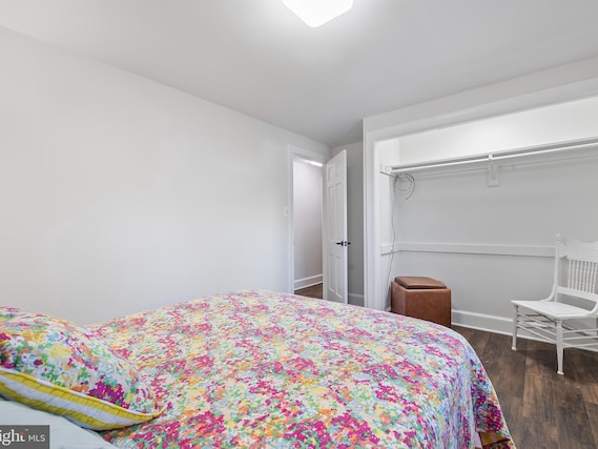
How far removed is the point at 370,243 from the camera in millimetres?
3018

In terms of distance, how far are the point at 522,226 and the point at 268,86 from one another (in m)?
2.88

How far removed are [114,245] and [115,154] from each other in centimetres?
69

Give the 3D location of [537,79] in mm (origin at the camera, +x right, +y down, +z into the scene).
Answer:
(1934, -1173, 2100)

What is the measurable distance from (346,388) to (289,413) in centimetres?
19

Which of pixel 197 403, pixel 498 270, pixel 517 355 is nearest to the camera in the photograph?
pixel 197 403

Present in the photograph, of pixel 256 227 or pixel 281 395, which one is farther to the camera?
pixel 256 227

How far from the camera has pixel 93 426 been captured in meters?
0.68

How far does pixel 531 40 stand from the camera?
173 cm

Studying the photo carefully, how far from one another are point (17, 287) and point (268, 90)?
89.5 inches

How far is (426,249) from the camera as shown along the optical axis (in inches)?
131

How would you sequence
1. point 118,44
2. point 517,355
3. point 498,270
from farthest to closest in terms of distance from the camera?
1. point 498,270
2. point 517,355
3. point 118,44

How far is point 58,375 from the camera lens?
2.18ft

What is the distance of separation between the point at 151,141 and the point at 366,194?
2125 mm

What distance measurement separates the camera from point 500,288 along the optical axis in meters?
2.82

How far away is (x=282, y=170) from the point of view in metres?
3.45

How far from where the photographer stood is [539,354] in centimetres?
229

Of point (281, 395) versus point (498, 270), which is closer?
point (281, 395)

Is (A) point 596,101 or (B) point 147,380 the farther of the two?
(A) point 596,101

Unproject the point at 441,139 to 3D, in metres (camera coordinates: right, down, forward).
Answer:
(1.74, -1.03, 3.21)

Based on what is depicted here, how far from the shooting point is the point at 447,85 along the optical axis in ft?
7.65

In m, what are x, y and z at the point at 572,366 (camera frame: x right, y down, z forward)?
(2.23, 1.15, 2.10)

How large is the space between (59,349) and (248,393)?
1.62 feet
